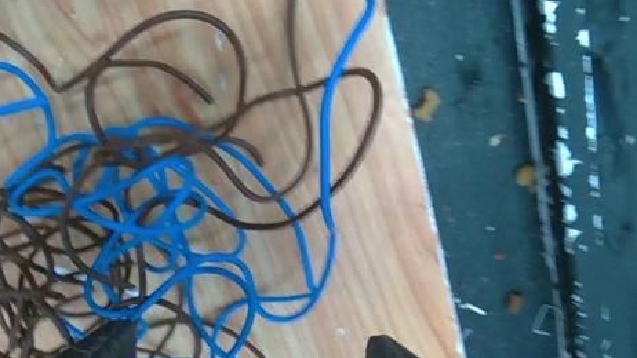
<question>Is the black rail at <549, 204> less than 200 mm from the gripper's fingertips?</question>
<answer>Yes.</answer>
